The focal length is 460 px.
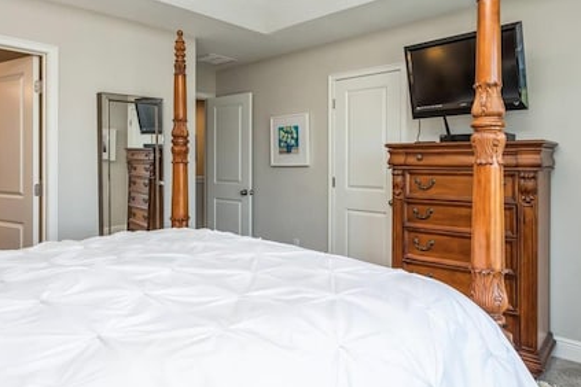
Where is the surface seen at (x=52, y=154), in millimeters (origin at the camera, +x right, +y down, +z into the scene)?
(-1680, -289, 3374)

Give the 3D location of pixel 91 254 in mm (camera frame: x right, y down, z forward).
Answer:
(-789, 237, 1913)

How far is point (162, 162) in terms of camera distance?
13.0 ft

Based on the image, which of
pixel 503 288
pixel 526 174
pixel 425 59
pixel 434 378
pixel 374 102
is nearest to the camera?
pixel 434 378

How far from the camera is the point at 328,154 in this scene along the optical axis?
168 inches

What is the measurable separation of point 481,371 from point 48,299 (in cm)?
113

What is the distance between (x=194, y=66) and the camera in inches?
164

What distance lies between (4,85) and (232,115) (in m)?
2.18

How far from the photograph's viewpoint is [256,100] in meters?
4.98

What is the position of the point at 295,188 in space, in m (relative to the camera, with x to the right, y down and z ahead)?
(0.06, -0.06, 4.61)

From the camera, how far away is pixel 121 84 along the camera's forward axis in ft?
12.2

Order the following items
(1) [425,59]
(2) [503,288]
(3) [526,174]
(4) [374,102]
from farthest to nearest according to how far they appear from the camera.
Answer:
(4) [374,102] > (1) [425,59] > (3) [526,174] > (2) [503,288]

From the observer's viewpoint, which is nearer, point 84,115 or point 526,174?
point 526,174

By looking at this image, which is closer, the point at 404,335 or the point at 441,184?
the point at 404,335

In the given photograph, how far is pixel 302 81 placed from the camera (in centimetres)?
448

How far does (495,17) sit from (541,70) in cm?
161

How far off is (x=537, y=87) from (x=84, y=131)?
10.7ft

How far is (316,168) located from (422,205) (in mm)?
1652

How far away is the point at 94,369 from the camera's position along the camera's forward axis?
2.81ft

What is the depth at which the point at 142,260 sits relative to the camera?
5.63ft

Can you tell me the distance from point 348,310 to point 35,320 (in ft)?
2.31

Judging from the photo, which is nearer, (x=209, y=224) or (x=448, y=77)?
(x=448, y=77)

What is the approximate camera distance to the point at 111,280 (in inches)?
55.3
